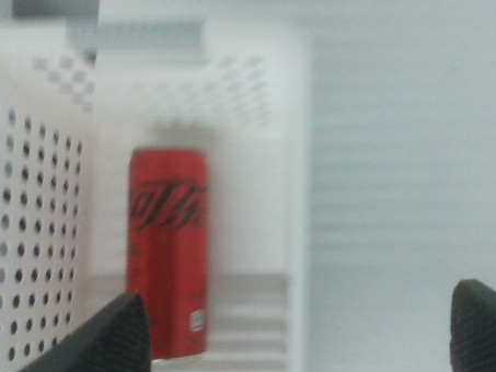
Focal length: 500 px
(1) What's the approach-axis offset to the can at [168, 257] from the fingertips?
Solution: ~0.17 m.
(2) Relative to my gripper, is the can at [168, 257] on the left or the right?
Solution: Left.
